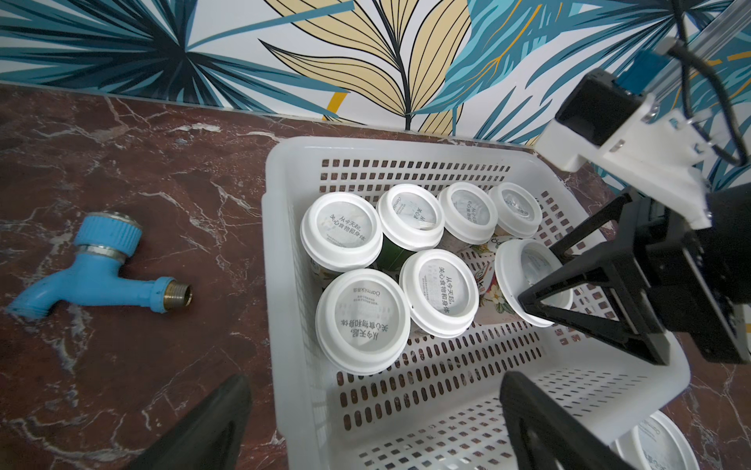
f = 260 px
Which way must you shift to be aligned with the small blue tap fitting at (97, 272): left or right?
That's left.
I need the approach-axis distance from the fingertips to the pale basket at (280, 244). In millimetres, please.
About 93 millimetres, forward only.
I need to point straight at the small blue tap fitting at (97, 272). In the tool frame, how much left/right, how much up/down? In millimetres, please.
Shift 219 millimetres to the left and 31 millimetres down.
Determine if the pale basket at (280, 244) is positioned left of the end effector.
Yep.
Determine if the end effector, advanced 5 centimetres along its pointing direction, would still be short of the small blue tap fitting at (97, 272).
Yep.
